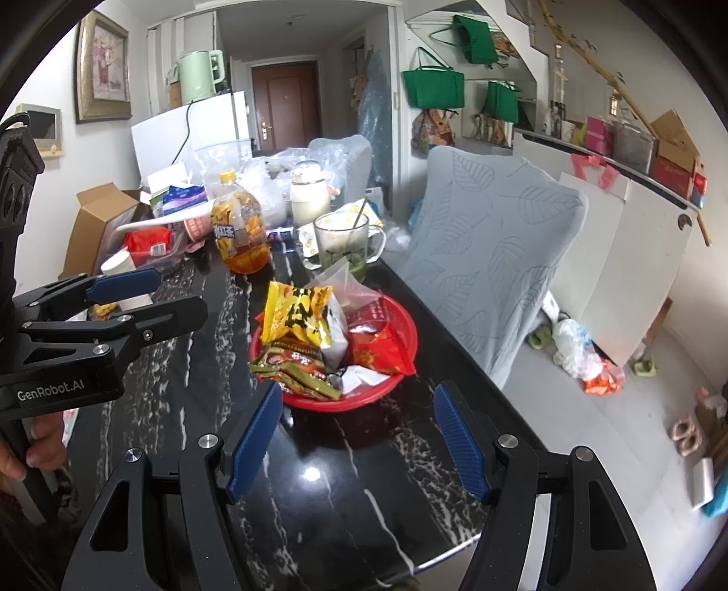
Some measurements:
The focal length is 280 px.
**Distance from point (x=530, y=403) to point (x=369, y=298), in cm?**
111.2 centimetres

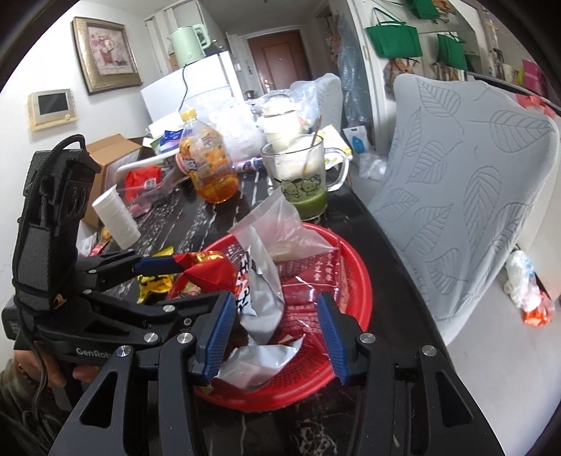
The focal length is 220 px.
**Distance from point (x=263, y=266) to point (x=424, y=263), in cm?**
39.5 centimetres

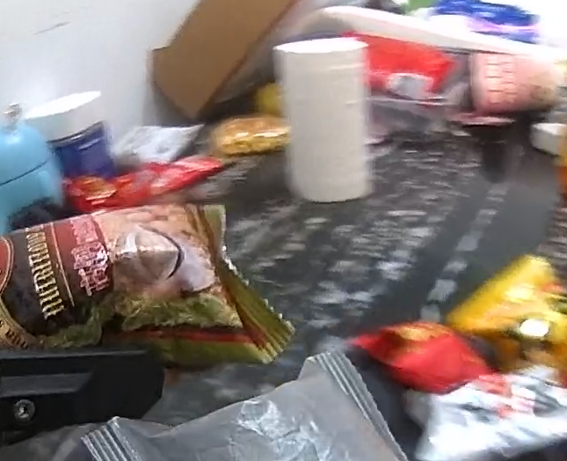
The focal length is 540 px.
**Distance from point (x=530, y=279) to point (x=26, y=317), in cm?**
23.8 centimetres

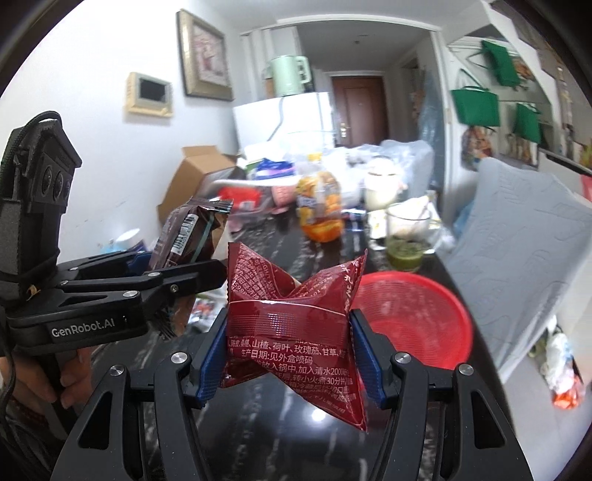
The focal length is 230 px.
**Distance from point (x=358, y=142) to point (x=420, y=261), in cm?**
372.7 centimetres

